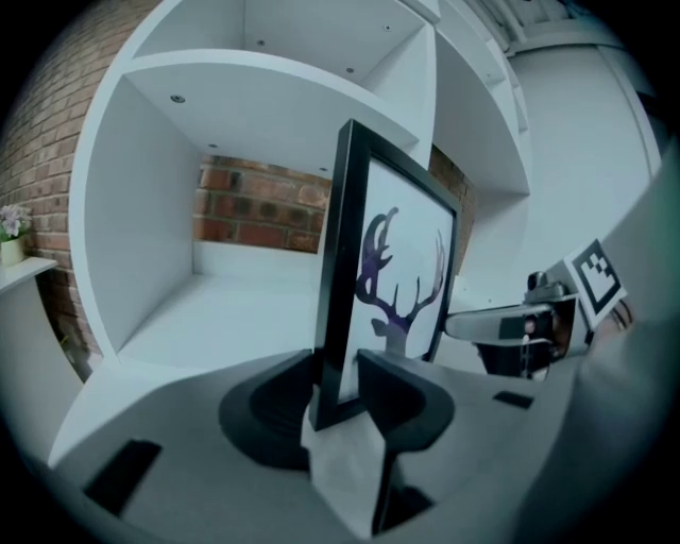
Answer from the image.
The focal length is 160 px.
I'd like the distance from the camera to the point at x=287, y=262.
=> It's 33.2 cm away.
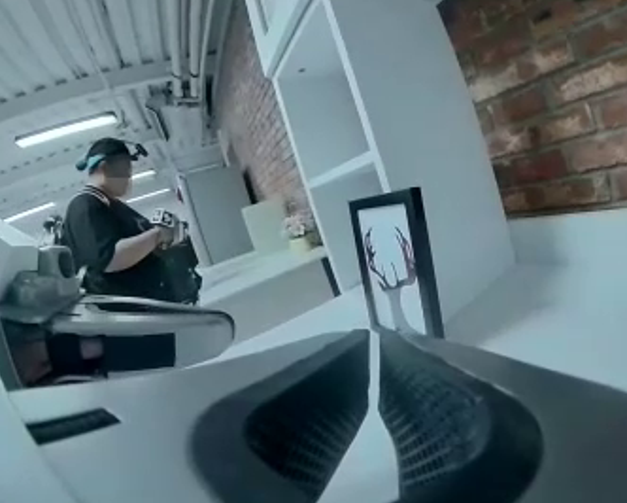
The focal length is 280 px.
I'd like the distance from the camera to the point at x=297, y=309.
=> It's 121.5 cm away.
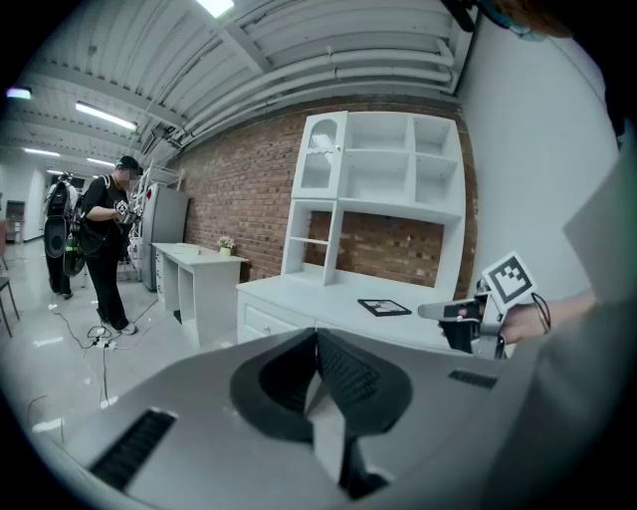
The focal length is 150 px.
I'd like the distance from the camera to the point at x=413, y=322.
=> It's 49.8 cm away.
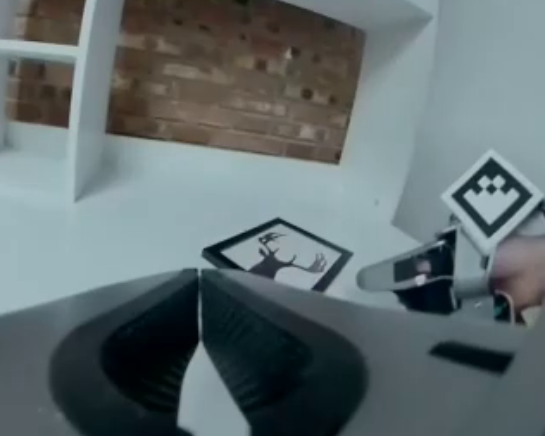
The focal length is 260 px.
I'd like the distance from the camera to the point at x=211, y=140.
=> It's 70.7 cm away.
